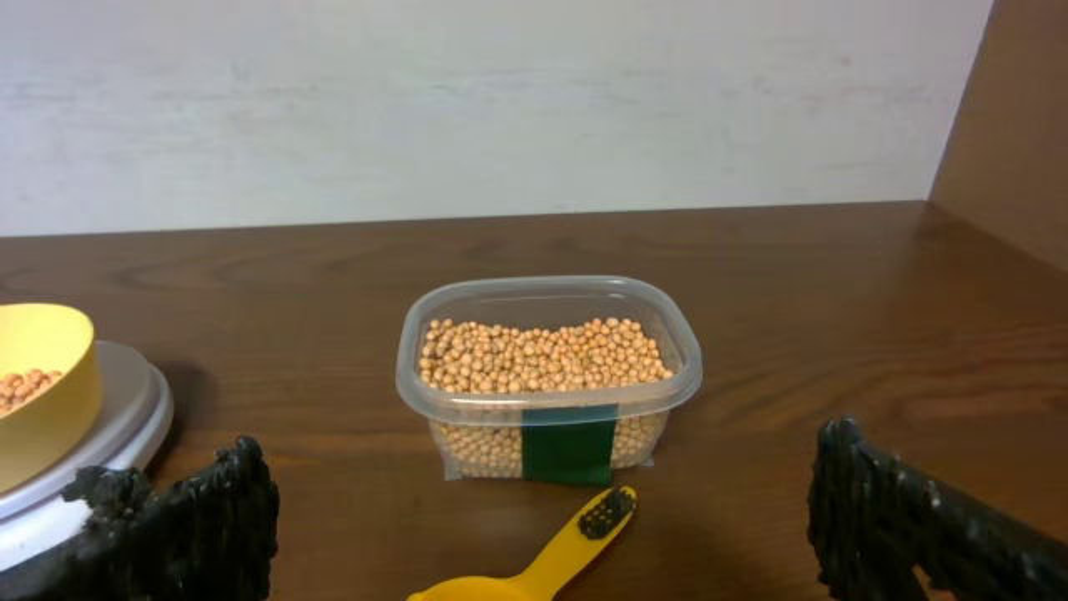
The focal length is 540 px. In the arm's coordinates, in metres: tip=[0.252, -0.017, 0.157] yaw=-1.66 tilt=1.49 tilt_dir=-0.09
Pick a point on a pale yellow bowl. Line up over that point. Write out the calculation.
Pale yellow bowl: pixel (45, 331)
Where the gripper would land: below the image
Gap right in the image ≈ -0.276 m
Gap up in the image ≈ 0.191 m
Image right, in the arm's axes = (cos(yaw), sin(yaw)) = (cos(-1.66), sin(-1.66)) = (-0.089, -0.996)
Image up, in the arm's axes = (-sin(yaw), cos(yaw)) = (0.996, -0.089)
Move = gap right × image right + gap up × image up = -0.276 × (-0.089, -0.996) + 0.191 × (0.996, -0.089) = (0.215, 0.258) m
New position = tip + move = (0.252, -0.017) + (0.215, 0.258) = (0.467, 0.241) m
Distance to move = √(0.215² + 0.258²) = 0.336 m
Lined up already (within 0.02 m)? 0.336 ≥ 0.02, so no
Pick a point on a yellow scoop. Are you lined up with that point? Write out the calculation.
Yellow scoop: pixel (603, 518)
Where the gripper would land: below the image
Gap right in the image ≈ 0.035 m
Gap up in the image ≈ 0.117 m
Image right, in the arm's axes = (cos(yaw), sin(yaw)) = (cos(-1.66), sin(-1.66)) = (-0.089, -0.996)
Image up, in the arm's axes = (-sin(yaw), cos(yaw)) = (0.996, -0.089)
Move = gap right × image right + gap up × image up = 0.035 × (-0.089, -0.996) + 0.117 × (0.996, -0.089) = (0.113, -0.045) m
New position = tip + move = (0.252, -0.017) + (0.113, -0.045) = (0.365, -0.062) m
Distance to move = √(0.113² + (-0.045)²) = 0.122 m
Lined up (within 0.02 m)? 0.122 ≥ 0.02, so no
